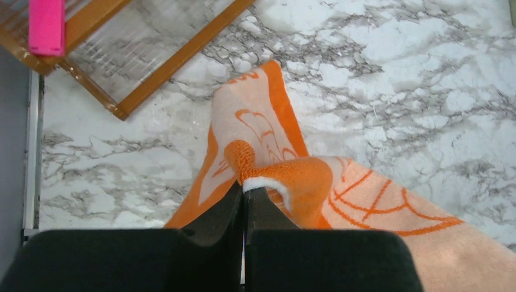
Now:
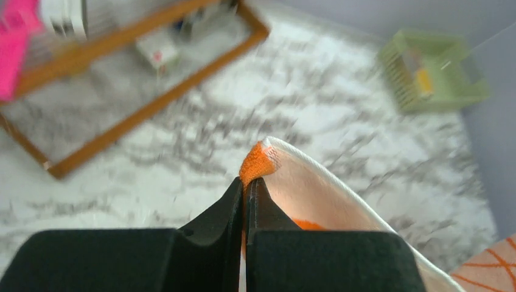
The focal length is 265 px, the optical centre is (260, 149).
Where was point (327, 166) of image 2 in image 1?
[397, 101]
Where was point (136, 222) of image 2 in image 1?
[197, 159]
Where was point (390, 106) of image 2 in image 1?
[500, 18]
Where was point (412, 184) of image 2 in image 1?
[503, 122]
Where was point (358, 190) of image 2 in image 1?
[431, 129]
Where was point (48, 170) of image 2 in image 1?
[111, 111]
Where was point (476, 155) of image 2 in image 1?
out of view
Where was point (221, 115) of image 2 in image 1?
[277, 43]
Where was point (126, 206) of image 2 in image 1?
[186, 143]
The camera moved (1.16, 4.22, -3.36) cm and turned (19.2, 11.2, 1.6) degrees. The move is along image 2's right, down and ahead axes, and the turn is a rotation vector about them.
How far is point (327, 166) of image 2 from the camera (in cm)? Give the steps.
In image 1: (397, 101)
Lens distortion: small
With the camera's turn undone = (397, 101) rotated by (-19.2, -11.2, -1.6) degrees = (336, 188)
Disparity in y = 188 - 166 = 22 px
Pixels from centre = 188 - 149 = 39 px
Depth = (focal length · move down - pixels from centre · move ahead) / disparity = (265 · 4.22 - 39 · (-3.36)) / 22 = (1118.3 - (-131.04)) / 22 = 1249.34 / 22 = 56.8 cm
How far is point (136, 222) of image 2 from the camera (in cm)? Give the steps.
In image 1: (197, 159)
Lens distortion: small
With the camera's turn undone = (197, 159) rotated by (-19.2, -11.2, -1.6) degrees = (133, 260)
Disparity in y = 260 - 222 = 38 px
Pixels from centre = 260 - 149 = 111 px
Depth = (focal length · move down - pixels from centre · move ahead) / disparity = (265 · 4.22 - 111 · (-3.36)) / 38 = (1118.3 - (-372.96)) / 38 = 1491.26 / 38 = 39.2 cm
